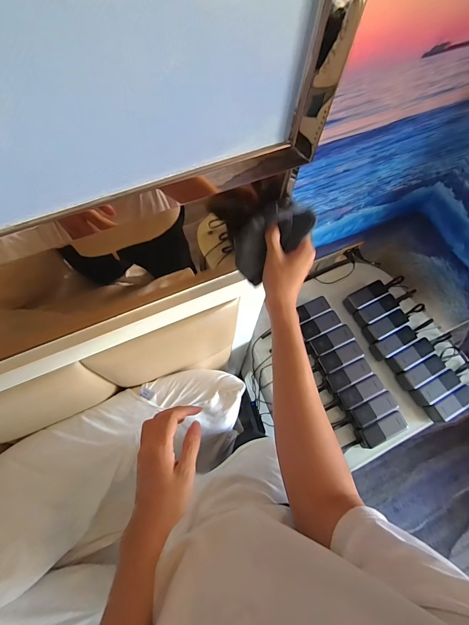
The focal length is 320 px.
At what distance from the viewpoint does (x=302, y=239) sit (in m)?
0.427

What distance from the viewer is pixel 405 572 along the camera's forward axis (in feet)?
0.798

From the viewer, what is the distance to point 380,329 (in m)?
0.958

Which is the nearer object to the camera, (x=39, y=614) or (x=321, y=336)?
(x=39, y=614)

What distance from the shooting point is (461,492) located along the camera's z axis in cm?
122.4

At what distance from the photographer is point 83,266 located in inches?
41.24

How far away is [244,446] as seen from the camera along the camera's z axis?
66.4 cm

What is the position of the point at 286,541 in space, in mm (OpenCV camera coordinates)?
(51, 228, 316)

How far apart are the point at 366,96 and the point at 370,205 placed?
37.1 cm

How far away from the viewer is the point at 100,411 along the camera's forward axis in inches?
28.23

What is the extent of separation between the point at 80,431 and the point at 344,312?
2.664 ft

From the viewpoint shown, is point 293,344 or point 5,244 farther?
point 5,244

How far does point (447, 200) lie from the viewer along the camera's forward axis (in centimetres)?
88.9

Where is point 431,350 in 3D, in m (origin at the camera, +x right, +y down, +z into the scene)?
(0.562, 0.108, 0.924)

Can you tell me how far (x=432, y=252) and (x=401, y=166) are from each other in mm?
394

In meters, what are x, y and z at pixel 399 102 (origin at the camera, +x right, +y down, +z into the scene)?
(0.263, -0.336, 0.522)

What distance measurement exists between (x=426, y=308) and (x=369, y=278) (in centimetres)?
22.8

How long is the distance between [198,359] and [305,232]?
1.731 feet

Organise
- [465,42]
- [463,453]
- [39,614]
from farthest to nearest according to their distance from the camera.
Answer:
[463,453], [39,614], [465,42]

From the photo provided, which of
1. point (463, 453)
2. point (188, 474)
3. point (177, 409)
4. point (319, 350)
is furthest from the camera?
point (463, 453)

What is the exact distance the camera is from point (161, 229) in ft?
2.759

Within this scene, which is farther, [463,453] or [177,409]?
[463,453]

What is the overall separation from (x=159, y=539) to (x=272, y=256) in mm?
342
